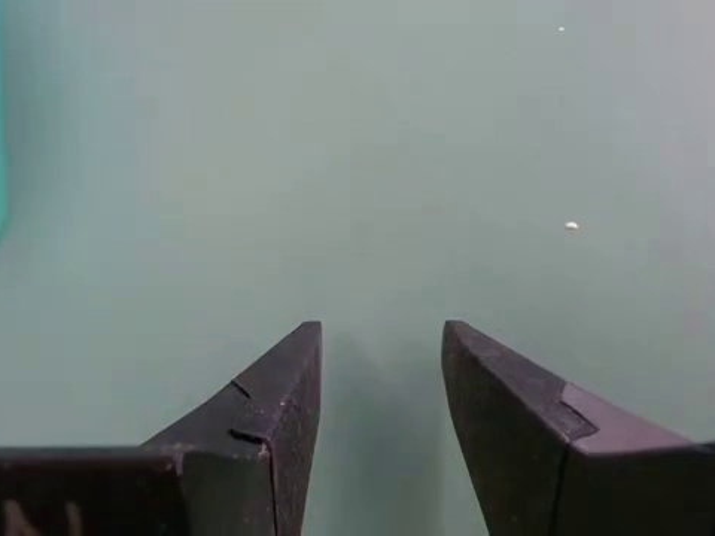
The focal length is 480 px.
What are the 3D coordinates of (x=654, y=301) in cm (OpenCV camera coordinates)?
(6.5, 0.7, 10.5)

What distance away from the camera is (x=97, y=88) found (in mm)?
164

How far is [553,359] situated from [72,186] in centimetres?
14.9

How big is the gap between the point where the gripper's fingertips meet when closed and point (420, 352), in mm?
7

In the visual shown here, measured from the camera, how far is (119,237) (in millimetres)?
141

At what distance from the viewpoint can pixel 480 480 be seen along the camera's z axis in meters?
0.085

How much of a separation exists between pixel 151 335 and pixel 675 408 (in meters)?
0.124

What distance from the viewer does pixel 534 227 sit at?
116 millimetres

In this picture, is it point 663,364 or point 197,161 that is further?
point 197,161

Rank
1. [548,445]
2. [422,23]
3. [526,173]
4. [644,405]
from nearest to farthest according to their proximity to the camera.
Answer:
1. [548,445]
2. [644,405]
3. [526,173]
4. [422,23]

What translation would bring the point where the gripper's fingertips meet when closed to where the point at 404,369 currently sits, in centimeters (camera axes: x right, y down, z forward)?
(0.2, 0.5, 0.2)

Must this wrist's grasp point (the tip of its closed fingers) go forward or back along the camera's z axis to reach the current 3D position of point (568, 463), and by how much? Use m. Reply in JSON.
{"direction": "back", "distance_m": 0.051}

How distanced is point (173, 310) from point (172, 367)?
0.015 m

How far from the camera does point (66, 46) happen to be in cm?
17.4

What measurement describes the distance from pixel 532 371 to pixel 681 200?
0.211 feet

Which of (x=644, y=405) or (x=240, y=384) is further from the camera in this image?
(x=644, y=405)

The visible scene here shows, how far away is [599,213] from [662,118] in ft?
0.098

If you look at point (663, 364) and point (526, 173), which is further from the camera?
point (526, 173)

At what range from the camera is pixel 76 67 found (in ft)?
0.556

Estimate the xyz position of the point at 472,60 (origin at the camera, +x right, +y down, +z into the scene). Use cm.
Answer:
(3.2, -5.8, 13.5)

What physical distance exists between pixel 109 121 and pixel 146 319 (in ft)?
0.238

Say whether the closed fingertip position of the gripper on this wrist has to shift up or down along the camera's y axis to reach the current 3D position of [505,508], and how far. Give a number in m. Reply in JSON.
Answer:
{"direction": "down", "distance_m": 0.019}

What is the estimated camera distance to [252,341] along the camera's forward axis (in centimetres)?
12.2

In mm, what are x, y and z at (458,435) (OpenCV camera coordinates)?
(20, 34, 97)

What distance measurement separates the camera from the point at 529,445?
0.068 meters

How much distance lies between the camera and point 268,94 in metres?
0.147

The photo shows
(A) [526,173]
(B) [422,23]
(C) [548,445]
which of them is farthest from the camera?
(B) [422,23]
